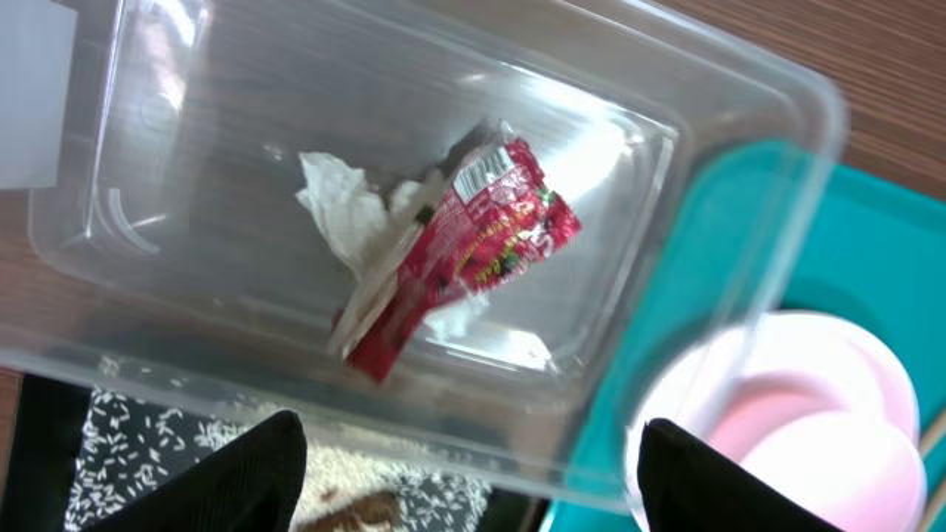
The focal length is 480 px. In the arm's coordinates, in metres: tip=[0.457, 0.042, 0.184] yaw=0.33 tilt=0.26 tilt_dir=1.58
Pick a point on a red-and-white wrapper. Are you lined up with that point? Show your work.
Red-and-white wrapper: at (466, 253)
Going straight down, the gripper lands at: (449, 282)
Gap right in the picture: about 0.009 m
Gap up in the picture: about 0.013 m
Picture right, in the arm's axes = (cos(yaw), sin(yaw)) = (cos(0.33), sin(0.33)) = (0.946, 0.324)
Picture up, in the arm's axes = (-sin(yaw), cos(yaw)) = (-0.324, 0.946)
Move = gap right * picture right + gap up * picture up = 0.009 * (0.946, 0.324) + 0.013 * (-0.324, 0.946) = (0.004, 0.015) m
New position = tip + move = (0.457, 0.042) + (0.004, 0.015) = (0.461, 0.057) m
Distance to move = sqrt(0.004^2 + 0.015^2) = 0.016 m
Lined up (within 0.02 m)? 0.016 < 0.02, so yes
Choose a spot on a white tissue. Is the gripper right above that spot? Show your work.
White tissue: at (348, 215)
Going straight down, the gripper lands at: (449, 282)
Gap right in the picture: about -0.051 m
Gap up in the picture: about 0.027 m
Picture right, in the arm's axes = (cos(yaw), sin(yaw)) = (cos(0.33), sin(0.33)) = (0.946, 0.324)
Picture up, in the arm's axes = (-sin(yaw), cos(yaw)) = (-0.324, 0.946)
Move = gap right * picture right + gap up * picture up = -0.051 * (0.946, 0.324) + 0.027 * (-0.324, 0.946) = (-0.057, 0.009) m
New position = tip + move = (0.457, 0.042) + (-0.057, 0.009) = (0.400, 0.051) m
Distance to move = sqrt((-0.057)^2 + 0.009^2) = 0.058 m
Lined up (within 0.02 m)? 0.058 >= 0.02, so no
